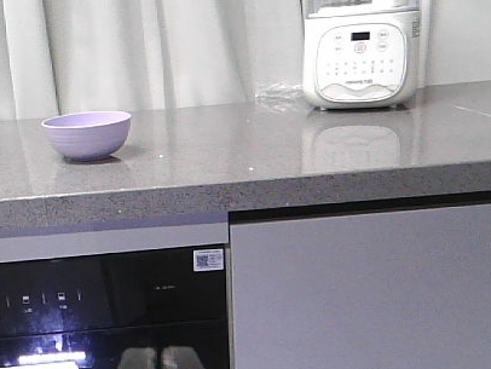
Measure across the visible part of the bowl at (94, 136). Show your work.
Physical size: about 11.4 cm
Edges: (46, 136), (126, 136)
Apparent size = 126 - 46 = 80 px
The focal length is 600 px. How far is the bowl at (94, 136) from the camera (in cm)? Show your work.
Distance from the camera = focal length * physical size / apparent size = 600 * 11.4 / 80 = 85.5 cm
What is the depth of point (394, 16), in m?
1.019
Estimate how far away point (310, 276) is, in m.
0.798
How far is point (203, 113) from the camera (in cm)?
123.4
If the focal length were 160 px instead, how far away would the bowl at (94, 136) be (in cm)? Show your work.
Distance from the camera = focal length * physical size / apparent size = 160 * 11.4 / 80 = 22.8 cm
